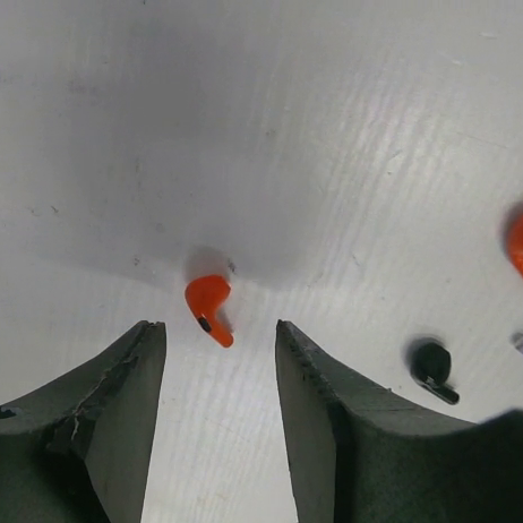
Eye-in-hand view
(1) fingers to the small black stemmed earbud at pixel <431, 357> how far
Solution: 8.5 cm
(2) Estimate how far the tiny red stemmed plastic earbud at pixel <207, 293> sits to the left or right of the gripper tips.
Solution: left 0.4 cm
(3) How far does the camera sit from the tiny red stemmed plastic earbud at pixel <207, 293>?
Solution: 16.2 cm
